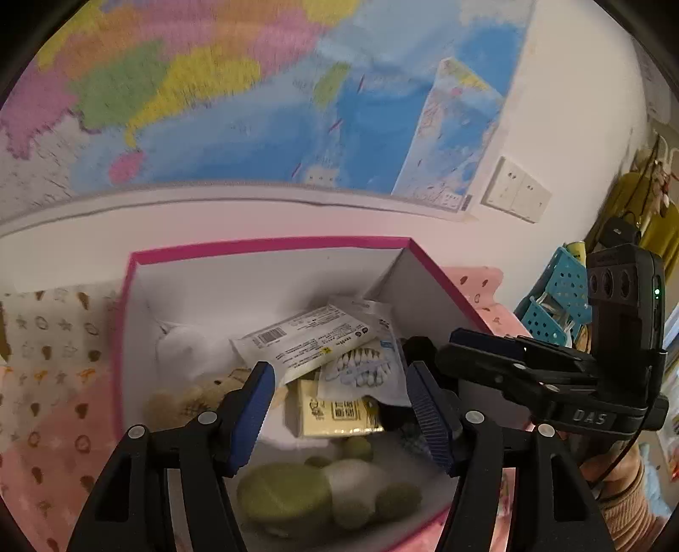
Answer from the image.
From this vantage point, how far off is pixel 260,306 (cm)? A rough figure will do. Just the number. 27
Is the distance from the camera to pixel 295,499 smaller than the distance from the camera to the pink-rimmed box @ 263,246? yes
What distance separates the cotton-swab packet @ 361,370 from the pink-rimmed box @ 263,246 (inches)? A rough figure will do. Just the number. 5
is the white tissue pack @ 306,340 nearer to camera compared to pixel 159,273 no
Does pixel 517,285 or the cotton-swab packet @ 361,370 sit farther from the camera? pixel 517,285
